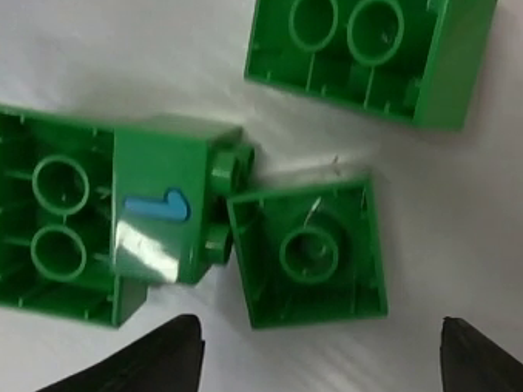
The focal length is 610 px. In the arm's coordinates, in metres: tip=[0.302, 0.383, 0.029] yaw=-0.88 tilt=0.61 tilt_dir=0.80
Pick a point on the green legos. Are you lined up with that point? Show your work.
Green legos: at (306, 255)
Where the gripper would land if lowered straight down: (323, 314)
Error right in the image ≈ -0.001 m
Error up in the image ≈ 0.022 m
Image right, in the arm's axes = (cos(yaw), sin(yaw)) = (cos(-0.88), sin(-0.88)) = (0.637, -0.771)
Image up, in the arm's axes = (-sin(yaw), cos(yaw)) = (0.771, 0.637)
Move = error right × image right + error up × image up = -0.001 × (0.637, -0.771) + 0.022 × (0.771, 0.637) = (0.016, 0.015) m
Target = tip + move = (0.302, 0.383) + (0.016, 0.015) = (0.318, 0.398) m
Distance to move = √(0.016² + 0.015²) = 0.022 m
Lined up (within 0.02 m)? 0.022 ≥ 0.02, so no
